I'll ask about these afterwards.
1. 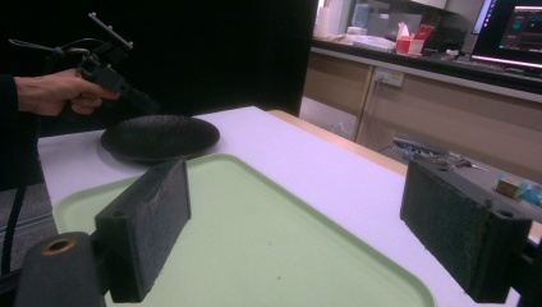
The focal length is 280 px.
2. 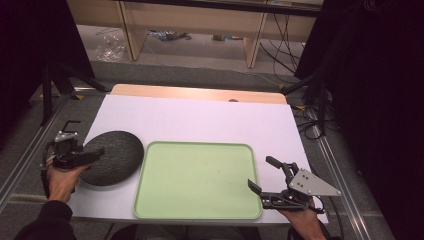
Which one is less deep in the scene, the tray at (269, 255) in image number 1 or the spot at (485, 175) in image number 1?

tray at (269, 255) in image number 1

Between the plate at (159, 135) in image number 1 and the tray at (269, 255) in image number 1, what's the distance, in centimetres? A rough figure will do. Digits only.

35

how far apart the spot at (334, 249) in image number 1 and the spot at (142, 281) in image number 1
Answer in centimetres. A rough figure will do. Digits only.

29

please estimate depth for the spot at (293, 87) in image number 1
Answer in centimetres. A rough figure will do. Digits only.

117

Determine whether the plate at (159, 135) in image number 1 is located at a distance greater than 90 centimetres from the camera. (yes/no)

no

